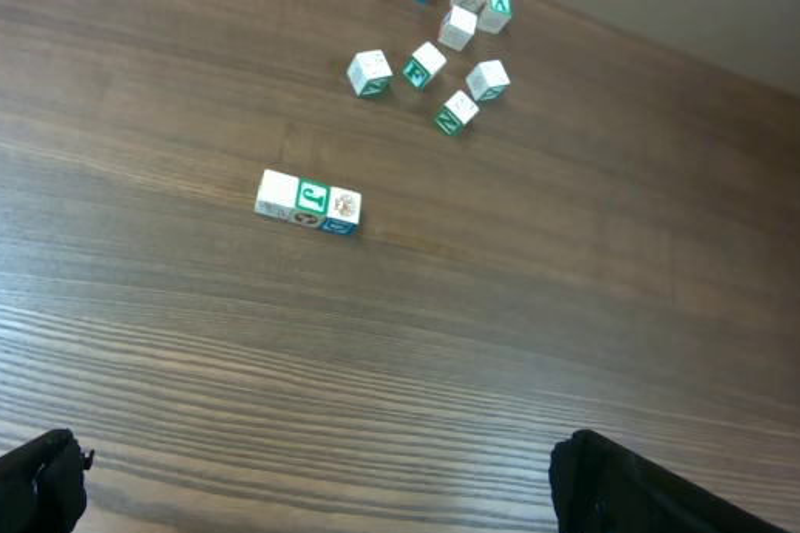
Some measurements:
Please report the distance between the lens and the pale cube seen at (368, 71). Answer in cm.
49.8

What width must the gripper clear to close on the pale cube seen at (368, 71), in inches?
1.6

